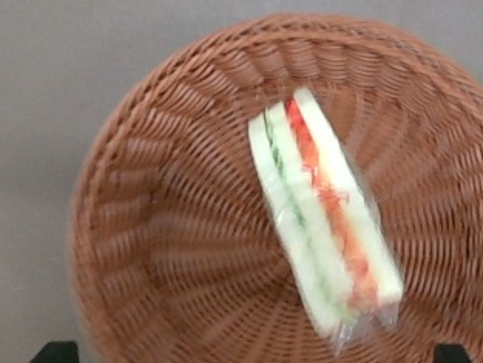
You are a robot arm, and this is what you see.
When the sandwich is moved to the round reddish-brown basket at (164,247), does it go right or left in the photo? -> left
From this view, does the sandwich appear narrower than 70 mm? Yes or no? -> yes
